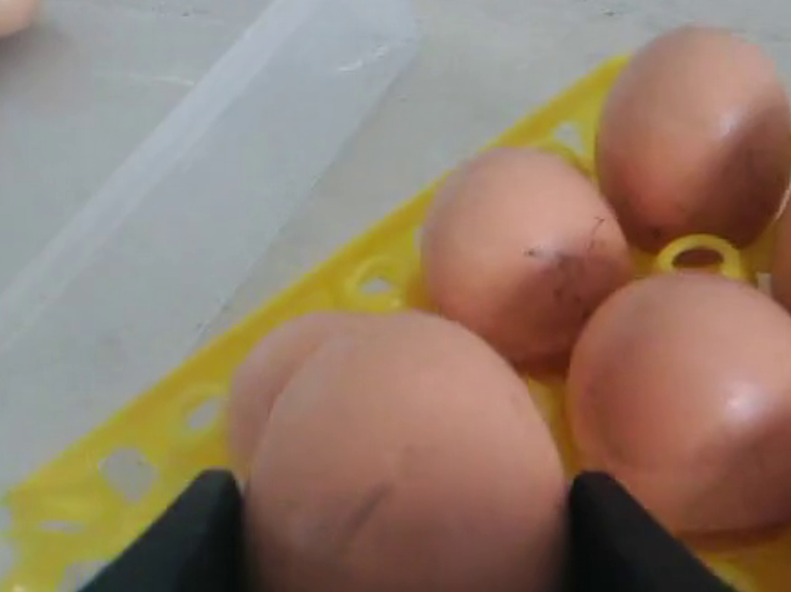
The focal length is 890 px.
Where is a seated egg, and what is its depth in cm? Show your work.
Pixel: (699, 136)
Edges: (689, 27), (700, 232)
Span in pixels = sqrt((700 - 689)^2 + (232 - 27)^2) = 205 px
True span ≈ 4.2 cm
Depth = focal length * true span / span in pixels = 890 * 4.2 / 205 = 18.2 cm
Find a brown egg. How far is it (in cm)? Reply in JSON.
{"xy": [402, 536], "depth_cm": 9.2}
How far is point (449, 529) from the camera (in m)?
0.093
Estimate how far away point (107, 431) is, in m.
0.207
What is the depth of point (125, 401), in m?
0.250
